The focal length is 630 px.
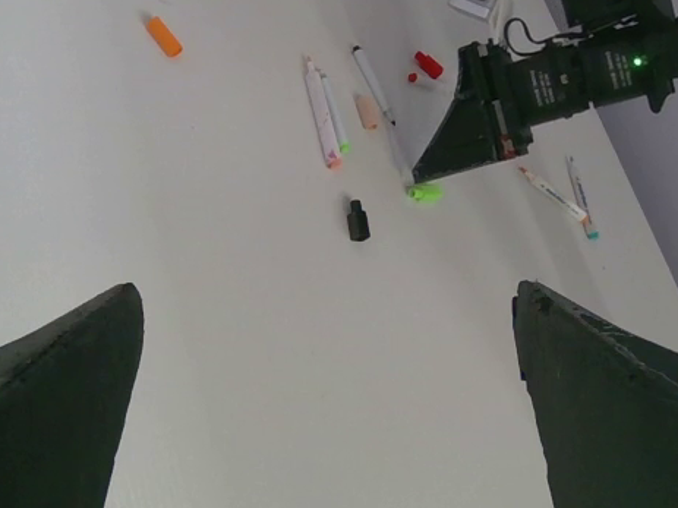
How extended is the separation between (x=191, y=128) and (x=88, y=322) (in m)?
0.358

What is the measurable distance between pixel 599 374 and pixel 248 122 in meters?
0.420

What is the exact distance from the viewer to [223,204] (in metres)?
0.447

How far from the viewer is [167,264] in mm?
404

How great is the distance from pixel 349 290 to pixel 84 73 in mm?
245

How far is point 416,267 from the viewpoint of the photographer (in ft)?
1.787

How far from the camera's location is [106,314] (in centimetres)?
12.5

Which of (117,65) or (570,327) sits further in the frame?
(117,65)

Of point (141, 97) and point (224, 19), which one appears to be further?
point (224, 19)

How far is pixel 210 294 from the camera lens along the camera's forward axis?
0.415 metres

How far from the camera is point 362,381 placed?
18.33 inches

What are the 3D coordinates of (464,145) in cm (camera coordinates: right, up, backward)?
(10.6, 9.2, -52.8)

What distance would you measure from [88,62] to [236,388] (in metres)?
0.242

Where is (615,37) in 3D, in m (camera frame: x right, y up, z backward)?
(0.207, 0.162, -0.460)

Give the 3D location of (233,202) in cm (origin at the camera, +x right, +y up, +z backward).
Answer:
(-7.6, 3.7, -45.3)

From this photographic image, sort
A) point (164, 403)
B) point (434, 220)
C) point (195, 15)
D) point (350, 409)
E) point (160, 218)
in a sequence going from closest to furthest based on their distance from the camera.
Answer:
1. point (164, 403)
2. point (160, 218)
3. point (350, 409)
4. point (195, 15)
5. point (434, 220)

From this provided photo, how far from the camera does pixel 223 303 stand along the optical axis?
1.372 ft

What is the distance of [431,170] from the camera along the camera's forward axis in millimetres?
549

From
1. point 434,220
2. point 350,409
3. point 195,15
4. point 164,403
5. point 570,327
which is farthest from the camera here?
point 434,220

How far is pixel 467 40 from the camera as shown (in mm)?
744

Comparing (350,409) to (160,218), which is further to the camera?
(350,409)

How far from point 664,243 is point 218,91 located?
2.316ft

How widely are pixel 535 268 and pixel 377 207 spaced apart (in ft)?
0.687
